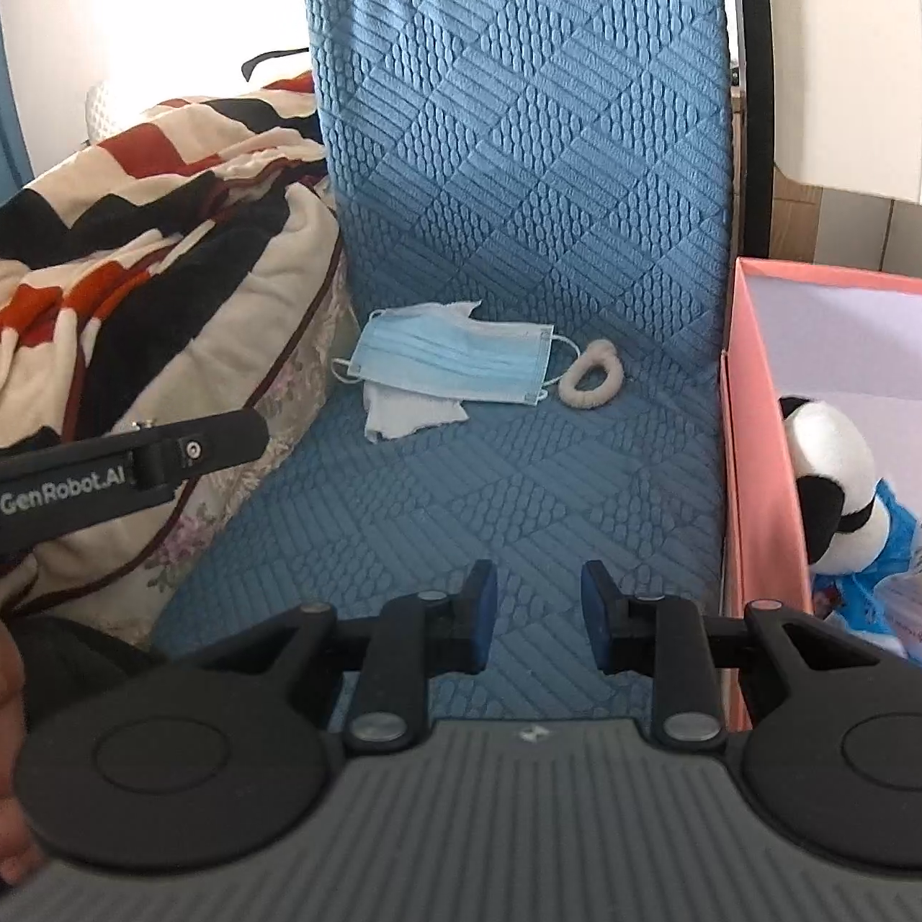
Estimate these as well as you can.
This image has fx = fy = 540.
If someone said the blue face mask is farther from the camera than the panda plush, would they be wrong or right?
right
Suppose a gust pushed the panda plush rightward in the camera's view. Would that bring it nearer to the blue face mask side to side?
no
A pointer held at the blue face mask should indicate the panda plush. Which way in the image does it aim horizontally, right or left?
right
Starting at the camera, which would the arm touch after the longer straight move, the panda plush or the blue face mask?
the blue face mask
